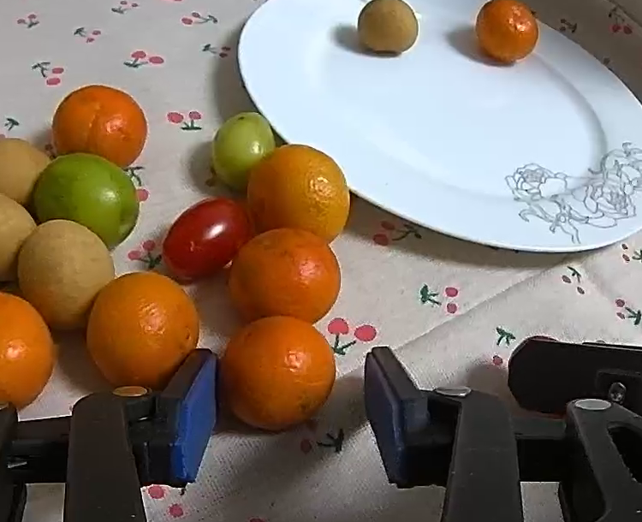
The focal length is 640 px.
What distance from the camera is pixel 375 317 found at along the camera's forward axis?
19.9 centimetres

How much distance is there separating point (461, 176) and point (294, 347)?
4.85 inches

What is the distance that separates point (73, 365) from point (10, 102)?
5.07 inches

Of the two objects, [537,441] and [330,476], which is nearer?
[537,441]

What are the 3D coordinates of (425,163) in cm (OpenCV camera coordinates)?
(4.1, -3.8, 24.8)

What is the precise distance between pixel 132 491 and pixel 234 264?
0.346 feet

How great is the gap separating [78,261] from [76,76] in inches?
4.96

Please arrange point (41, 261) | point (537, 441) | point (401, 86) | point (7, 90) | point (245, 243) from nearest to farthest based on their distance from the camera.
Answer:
1. point (537, 441)
2. point (41, 261)
3. point (245, 243)
4. point (7, 90)
5. point (401, 86)

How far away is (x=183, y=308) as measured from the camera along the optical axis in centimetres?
16.1

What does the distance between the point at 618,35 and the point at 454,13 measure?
104 millimetres

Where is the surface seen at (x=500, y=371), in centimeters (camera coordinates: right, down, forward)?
(5.6, 3.5, 19.2)

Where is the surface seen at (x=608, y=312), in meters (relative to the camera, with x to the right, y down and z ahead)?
(0.104, 0.020, 0.215)

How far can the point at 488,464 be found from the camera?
82 mm

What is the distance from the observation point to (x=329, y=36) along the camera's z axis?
29.7 centimetres

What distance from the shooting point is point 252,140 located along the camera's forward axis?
0.22 metres

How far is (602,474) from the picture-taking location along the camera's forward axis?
0.246 feet

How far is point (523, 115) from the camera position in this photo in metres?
0.29

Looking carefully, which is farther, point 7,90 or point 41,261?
point 7,90

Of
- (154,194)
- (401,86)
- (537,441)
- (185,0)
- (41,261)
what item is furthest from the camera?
(185,0)

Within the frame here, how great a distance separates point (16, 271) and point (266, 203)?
3.07 inches

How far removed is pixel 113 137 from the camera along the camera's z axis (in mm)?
204

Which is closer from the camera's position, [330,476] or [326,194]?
[330,476]

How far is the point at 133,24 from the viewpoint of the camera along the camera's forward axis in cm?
28.3
